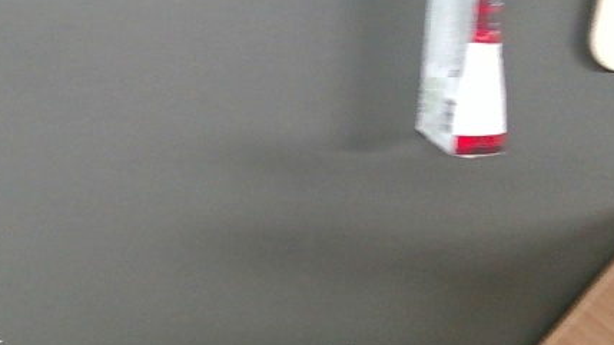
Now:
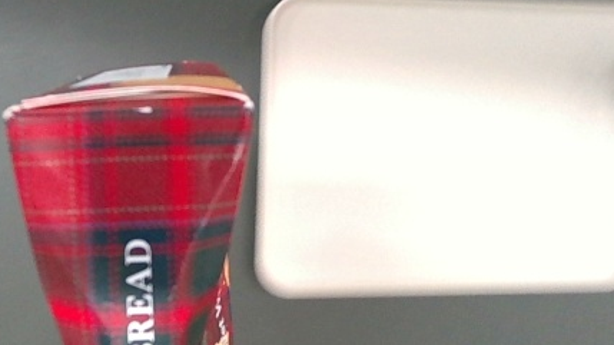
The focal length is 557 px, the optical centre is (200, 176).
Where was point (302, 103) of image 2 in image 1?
out of view
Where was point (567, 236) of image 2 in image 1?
out of view
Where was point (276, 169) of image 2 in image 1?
out of view
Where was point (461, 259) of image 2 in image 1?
out of view
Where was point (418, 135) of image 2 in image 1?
out of view
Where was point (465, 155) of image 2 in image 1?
out of view
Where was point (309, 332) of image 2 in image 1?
out of view
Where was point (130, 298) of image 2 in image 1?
out of view
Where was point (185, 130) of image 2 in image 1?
out of view
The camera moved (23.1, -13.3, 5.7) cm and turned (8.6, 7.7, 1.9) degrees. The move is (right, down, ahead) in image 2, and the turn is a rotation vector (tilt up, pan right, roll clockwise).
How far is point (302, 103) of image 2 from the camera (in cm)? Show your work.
Same point in image 1: out of view, so can't triangulate
Depth ≈ 49.1 cm
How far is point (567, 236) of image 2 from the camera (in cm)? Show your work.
Same point in image 1: out of view, so can't triangulate
Depth ≈ 53.5 cm
